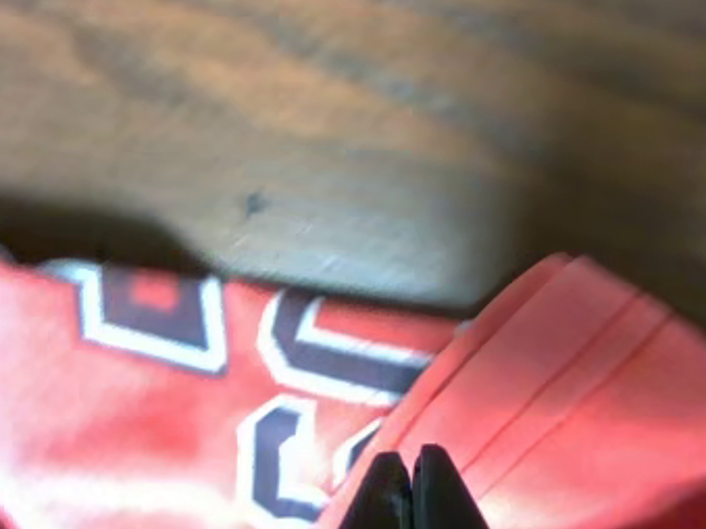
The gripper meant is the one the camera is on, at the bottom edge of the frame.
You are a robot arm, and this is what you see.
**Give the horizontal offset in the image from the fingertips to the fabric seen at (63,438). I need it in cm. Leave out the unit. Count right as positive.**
-6.9

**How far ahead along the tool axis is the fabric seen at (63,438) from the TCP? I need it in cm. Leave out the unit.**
3.6

